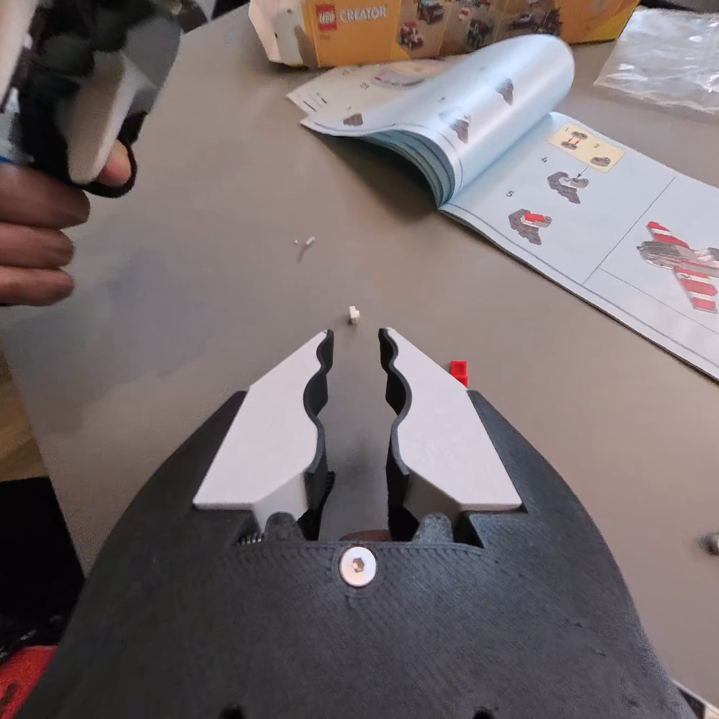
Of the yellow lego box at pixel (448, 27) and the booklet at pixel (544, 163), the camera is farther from the yellow lego box.
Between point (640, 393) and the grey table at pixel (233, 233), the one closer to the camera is point (640, 393).
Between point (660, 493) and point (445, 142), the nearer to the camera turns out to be point (660, 493).
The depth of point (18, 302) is 13.6 cm.
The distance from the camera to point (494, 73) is 19.3 cm.
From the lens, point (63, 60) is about 11.8 cm away.
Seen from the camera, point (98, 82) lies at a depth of 11.6 cm.
